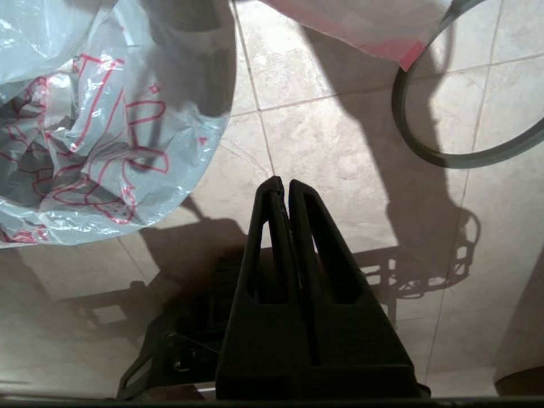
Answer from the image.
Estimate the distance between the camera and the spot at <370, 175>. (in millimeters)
about 588 mm
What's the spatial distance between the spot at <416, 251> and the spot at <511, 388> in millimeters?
about 694 mm
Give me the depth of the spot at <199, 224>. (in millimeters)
about 646 mm
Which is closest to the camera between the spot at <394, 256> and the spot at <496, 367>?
the spot at <394, 256>
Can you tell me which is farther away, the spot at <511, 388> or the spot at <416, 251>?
the spot at <511, 388>
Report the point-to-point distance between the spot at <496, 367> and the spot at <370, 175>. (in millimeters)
about 830 mm
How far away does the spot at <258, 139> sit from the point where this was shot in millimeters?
about 537 mm
